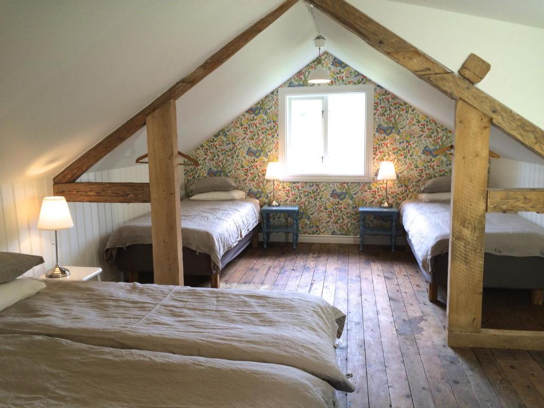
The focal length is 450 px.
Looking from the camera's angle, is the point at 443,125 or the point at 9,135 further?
the point at 443,125

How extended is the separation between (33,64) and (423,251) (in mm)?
3064

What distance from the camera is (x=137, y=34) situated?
2203mm

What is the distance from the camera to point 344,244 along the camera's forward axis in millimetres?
5848

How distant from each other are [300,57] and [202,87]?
1658 mm

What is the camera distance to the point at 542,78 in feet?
8.74

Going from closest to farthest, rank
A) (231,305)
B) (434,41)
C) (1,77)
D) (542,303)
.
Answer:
(1,77)
(231,305)
(434,41)
(542,303)

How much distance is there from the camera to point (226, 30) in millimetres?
2947

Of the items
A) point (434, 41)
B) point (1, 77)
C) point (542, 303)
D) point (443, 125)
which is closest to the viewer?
point (1, 77)

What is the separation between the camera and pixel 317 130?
5.89 m

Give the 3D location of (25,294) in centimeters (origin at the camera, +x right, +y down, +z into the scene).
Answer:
(-124, 45, 228)

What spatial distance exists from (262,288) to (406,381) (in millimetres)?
1809

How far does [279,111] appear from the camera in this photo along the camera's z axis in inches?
228

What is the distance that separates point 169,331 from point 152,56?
153 cm

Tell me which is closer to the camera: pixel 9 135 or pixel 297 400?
pixel 297 400

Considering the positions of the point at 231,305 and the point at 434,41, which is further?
the point at 434,41

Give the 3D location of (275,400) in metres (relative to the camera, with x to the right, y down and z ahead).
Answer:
(0.01, 0.63, 1.45)

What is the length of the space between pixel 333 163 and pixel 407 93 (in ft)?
5.06

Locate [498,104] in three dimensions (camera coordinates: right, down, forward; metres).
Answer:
(1.33, -0.59, 2.67)

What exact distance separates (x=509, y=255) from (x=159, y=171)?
2.68 metres

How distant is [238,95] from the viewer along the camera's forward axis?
4.81m

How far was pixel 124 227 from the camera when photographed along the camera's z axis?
157 inches

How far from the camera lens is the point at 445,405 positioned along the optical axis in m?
2.34
